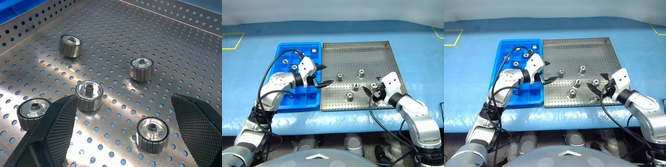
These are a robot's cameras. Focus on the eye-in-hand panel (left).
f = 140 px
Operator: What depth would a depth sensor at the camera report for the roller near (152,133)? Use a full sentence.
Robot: The image puts the roller near (152,133) at a depth of 163 mm.
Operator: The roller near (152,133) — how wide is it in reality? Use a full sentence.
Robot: To fit around the roller near (152,133), the fingers should spread 37 mm.
